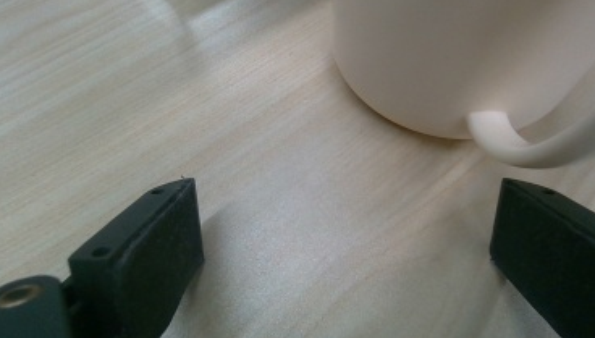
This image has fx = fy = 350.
<question>What's the distance to the spot at pixel 553,283 from the camera position (centimetres)? Leave out the unit.</question>
<answer>6.9</answer>
<question>please estimate depth for the spot at pixel 322,97
[centimetres] Leave out the unit.</question>
<answer>12.7</answer>
<question>What is the distance between the camera and the spot at pixel 332,288 (centimetres)? Leave out the unit.</question>
<answer>9.4</answer>
<question>Is it the case that the spot at pixel 487,107 is closer to the camera than the spot at pixel 316,46? Write 1 for yes and 0 for no.</question>
<answer>1</answer>
<question>Kindly provide the distance between the spot at pixel 322,97 and the spot at pixel 343,29. [centimetres] Leave out the unit.</question>
<answer>2.5</answer>
<question>Need the closer of the spot at pixel 65,97 and the spot at pixel 343,29 to the camera.</question>
<answer>spot at pixel 343,29</answer>
<question>Between the spot at pixel 553,283 and the spot at pixel 65,97, what's the distance (centimetres)? Leave out the unit.</question>
<answer>15.8</answer>
